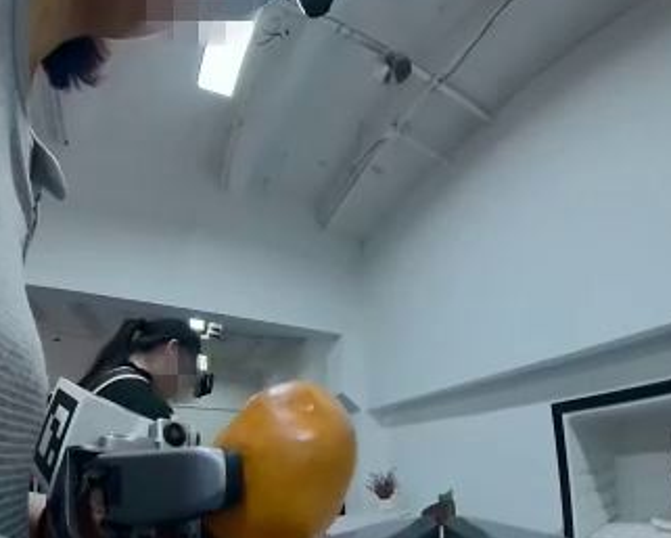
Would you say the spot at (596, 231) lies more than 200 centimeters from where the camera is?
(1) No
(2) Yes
1
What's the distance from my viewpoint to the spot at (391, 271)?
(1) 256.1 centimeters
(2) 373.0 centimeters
1
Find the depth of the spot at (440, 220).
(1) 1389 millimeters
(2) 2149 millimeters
2
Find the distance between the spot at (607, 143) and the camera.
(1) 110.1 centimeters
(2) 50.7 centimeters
1
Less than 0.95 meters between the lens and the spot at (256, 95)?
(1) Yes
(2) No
2
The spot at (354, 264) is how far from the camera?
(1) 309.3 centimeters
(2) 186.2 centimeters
1
